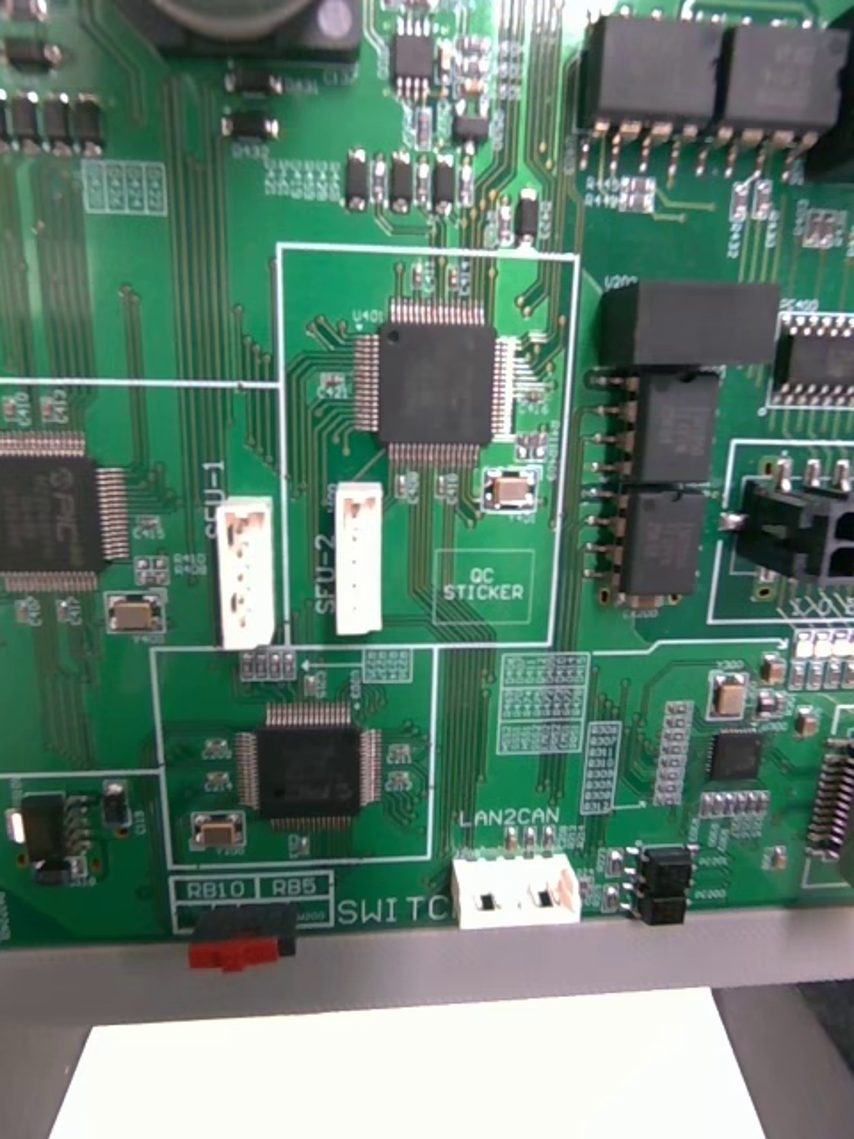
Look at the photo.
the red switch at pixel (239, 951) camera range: 0.07 meters
